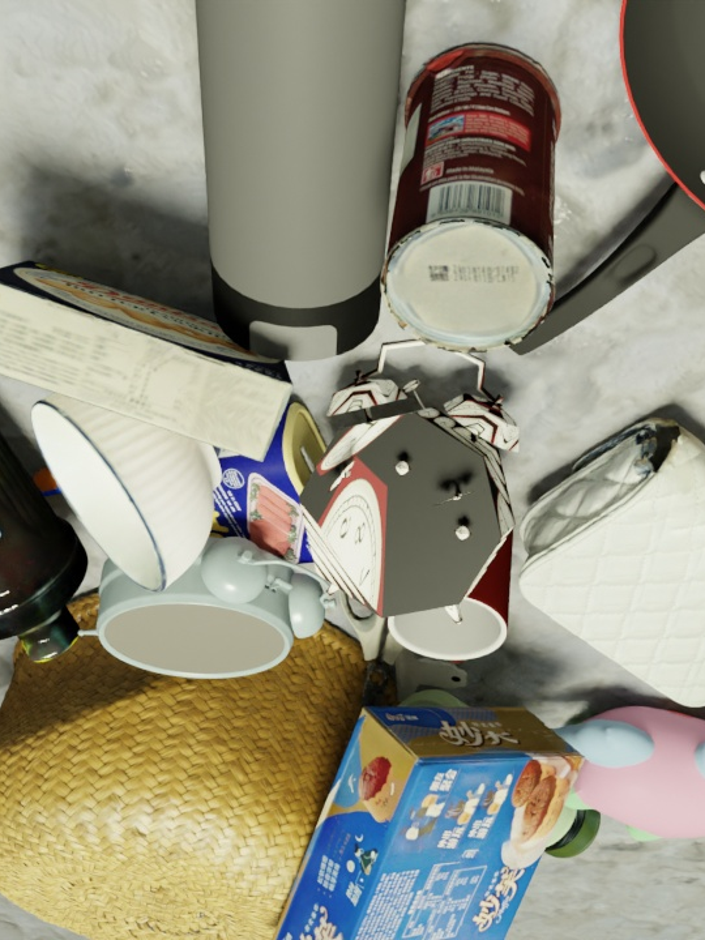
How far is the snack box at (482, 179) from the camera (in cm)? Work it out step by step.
Opposite edges: (478, 43), (465, 352)
True size parallel to the image plane ≈ 13.0 cm
Size in the image = √((478 − 465)² + (352 − 43)²) = 309 px
Focal length ≈ 1200 px
Distance from the camera = focal length × true size / size in the image = 1200 × 13.0 / 309 = 50.5 cm
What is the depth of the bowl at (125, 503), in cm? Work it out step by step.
Opposite edges: (31, 420), (218, 483)
True size parallel to the image plane ≈ 10.5 cm
Size in the image = √((218 − 31)² + (483 − 420)²) = 197 px
Distance from the camera = focal length × true size / size in the image = 1200 × 10.5 / 197 = 64.0 cm
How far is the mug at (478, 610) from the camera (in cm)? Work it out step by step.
Opposite edges: (390, 634), (512, 549)
True size parallel to the image plane ≈ 9.5 cm
Size in the image = √((512 − 390)² + (634 − 549)²) = 149 px
Distance from the camera = focal length × true size / size in the image = 1200 × 9.5 / 149 = 76.5 cm
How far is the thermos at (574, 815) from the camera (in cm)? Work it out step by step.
Opposite edges: (406, 698), (589, 847)
True size parallel to the image plane ≈ 18.7 cm
Size in the image = √((589 − 406)² + (847 − 698)²) = 236 px
Distance from the camera = focal length × true size / size in the image = 1200 × 18.7 / 236 = 95.1 cm
